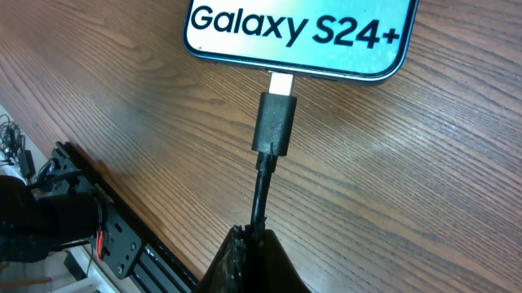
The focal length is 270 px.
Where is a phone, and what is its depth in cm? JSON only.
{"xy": [338, 40], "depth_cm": 8.3}
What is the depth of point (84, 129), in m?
0.436
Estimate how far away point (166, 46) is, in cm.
36.6
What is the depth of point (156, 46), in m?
0.375
